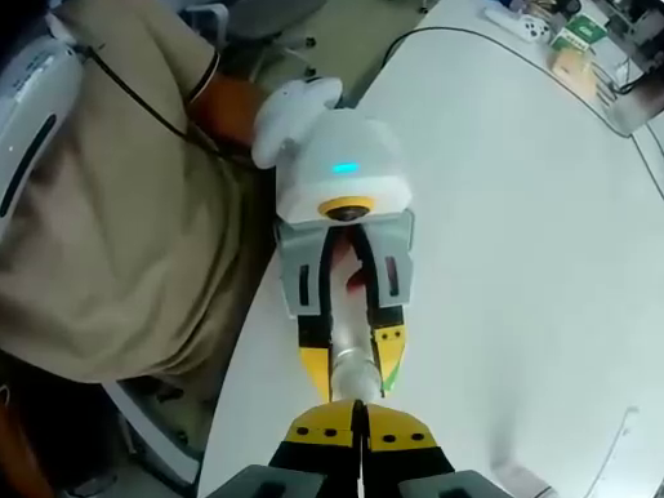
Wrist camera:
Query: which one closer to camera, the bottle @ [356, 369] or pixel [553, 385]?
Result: The bottle @ [356, 369]
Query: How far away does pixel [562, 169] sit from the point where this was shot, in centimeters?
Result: Roughly 26.8 cm
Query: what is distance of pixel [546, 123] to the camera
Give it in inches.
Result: Roughly 11.3 in
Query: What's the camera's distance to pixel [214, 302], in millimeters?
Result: Roughly 249 mm
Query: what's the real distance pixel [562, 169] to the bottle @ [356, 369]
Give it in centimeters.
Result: Roughly 37.2 cm
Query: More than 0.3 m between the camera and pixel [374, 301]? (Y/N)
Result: N
